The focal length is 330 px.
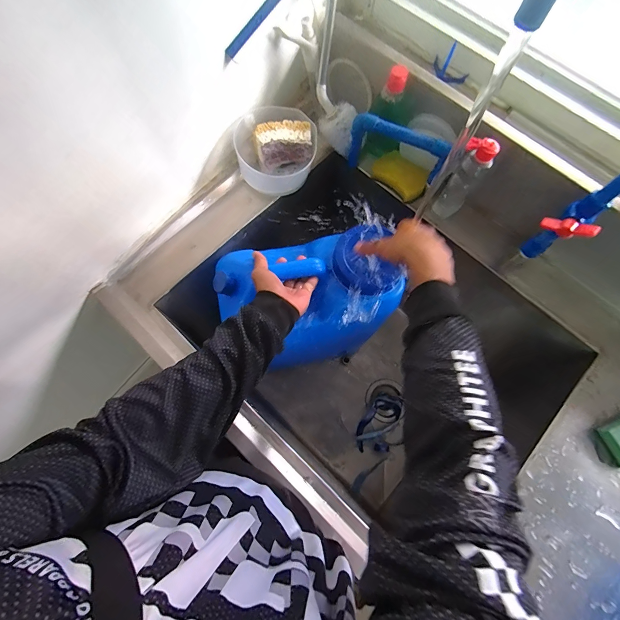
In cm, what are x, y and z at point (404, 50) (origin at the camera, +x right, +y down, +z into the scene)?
(17.3, -47.6, 60.3)

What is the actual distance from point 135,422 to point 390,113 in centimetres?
59.9

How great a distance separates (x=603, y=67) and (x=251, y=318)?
1.980ft

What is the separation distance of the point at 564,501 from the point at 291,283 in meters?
0.521

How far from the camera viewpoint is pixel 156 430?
0.335 m

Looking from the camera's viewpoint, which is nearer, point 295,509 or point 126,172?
point 295,509

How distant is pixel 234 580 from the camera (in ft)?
0.784

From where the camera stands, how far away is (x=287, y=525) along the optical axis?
35.4 cm

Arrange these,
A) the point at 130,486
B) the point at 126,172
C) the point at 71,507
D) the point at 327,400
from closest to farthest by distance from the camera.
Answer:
the point at 71,507, the point at 130,486, the point at 126,172, the point at 327,400

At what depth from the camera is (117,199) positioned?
474mm

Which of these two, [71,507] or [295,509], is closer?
[71,507]

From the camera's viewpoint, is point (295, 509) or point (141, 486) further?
point (295, 509)

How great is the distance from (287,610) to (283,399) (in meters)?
0.668

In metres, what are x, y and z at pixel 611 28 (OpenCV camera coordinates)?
(0.402, -0.376, 0.440)

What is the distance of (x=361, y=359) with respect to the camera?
92.0 centimetres

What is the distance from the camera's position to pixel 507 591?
18.5cm

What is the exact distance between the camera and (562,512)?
47.8cm

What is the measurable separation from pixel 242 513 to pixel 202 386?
13.3cm

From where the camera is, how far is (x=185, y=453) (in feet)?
1.139

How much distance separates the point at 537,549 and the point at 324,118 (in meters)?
0.770

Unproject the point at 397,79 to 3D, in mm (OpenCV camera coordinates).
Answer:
(140, -367, 524)

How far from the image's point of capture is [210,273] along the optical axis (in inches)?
23.22

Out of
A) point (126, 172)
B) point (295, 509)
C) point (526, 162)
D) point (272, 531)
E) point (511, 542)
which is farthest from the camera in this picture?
point (526, 162)
